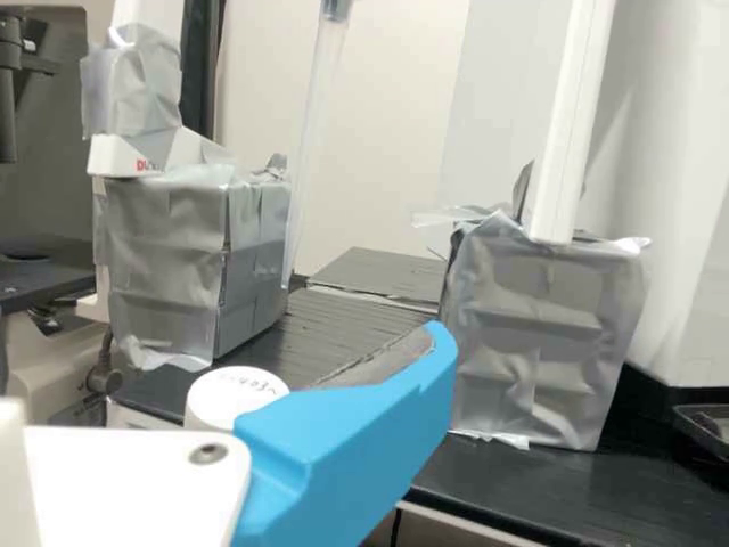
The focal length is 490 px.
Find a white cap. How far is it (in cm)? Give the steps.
Position in the image: (229, 392)
Edge pixels: (185, 424), (266, 371)
Size in the image = √((266 - 185)² + (424 - 371)²) = 97 px
Physical size ≈ 3.5 cm
Distance from the camera = focal length × physical size / size in the image = 490 × 3.5 / 97 = 17.7 cm
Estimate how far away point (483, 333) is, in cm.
26.3
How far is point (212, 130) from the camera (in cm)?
129.8
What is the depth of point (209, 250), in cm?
30.9
